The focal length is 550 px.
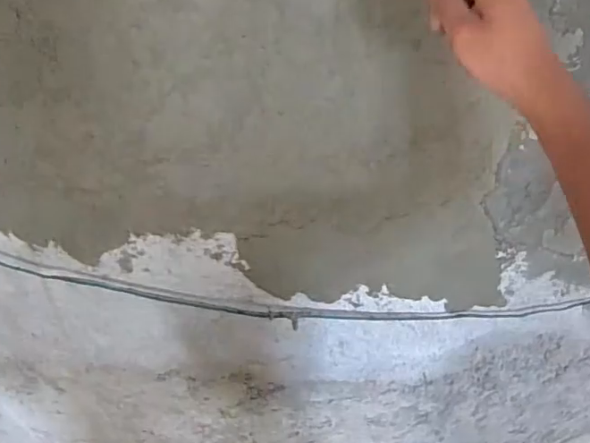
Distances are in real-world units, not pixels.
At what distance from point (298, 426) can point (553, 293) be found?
0.520m

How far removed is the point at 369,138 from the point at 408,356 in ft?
1.329

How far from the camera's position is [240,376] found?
87.4cm

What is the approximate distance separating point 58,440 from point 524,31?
3.829 ft

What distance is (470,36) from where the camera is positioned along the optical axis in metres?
0.356

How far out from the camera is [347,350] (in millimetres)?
825

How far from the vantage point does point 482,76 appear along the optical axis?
36.5 cm

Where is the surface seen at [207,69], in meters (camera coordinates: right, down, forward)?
(-0.089, -0.150, 0.534)

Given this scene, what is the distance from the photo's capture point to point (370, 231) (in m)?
0.677

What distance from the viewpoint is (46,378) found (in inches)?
35.32

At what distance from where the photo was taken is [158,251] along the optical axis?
0.696 meters

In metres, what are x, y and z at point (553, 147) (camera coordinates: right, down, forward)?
(0.186, -0.048, 0.364)

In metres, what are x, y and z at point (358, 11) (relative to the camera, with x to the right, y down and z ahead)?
(0.060, -0.200, 0.498)

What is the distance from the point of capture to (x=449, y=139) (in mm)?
592

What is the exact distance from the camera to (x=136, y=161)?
0.604m
